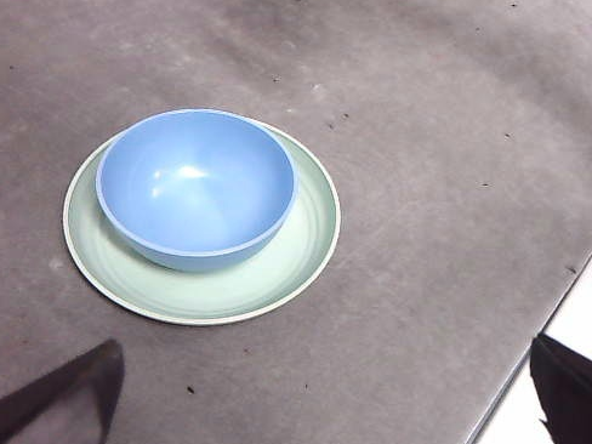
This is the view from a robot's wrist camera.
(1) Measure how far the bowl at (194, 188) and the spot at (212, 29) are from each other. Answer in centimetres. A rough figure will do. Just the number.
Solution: 23
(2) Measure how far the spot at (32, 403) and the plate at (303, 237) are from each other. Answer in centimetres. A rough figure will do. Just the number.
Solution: 34
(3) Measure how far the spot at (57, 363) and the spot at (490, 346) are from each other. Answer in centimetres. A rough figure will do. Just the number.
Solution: 30
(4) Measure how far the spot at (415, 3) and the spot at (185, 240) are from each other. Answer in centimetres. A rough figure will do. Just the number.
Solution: 45
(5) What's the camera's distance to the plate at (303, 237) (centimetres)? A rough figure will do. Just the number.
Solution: 43
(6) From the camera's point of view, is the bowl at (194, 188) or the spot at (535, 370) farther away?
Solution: bowl at (194, 188)
